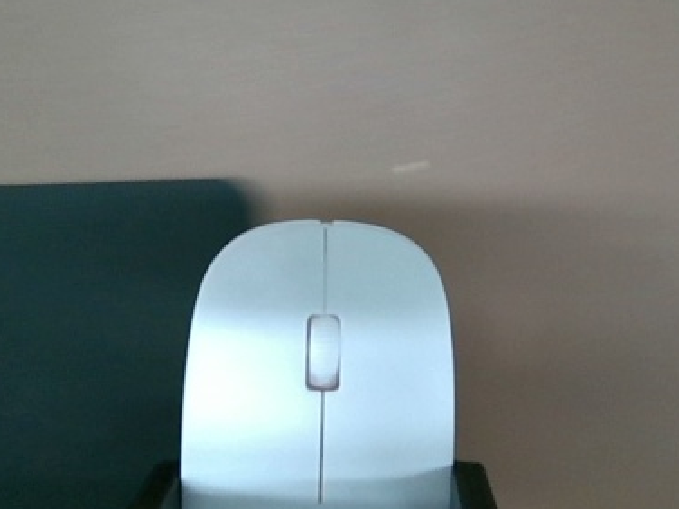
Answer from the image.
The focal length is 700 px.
> For this image, is the mouse @ column 322, row 408 less than 90 mm away from the camera?
No.
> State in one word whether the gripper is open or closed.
Open
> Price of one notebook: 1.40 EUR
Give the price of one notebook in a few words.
1.40 EUR
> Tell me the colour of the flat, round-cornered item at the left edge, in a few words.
Dark green, nearly black
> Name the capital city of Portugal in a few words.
Lisbon
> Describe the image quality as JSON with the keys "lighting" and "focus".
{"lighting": "dim and uneven", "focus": "slightly soft"}
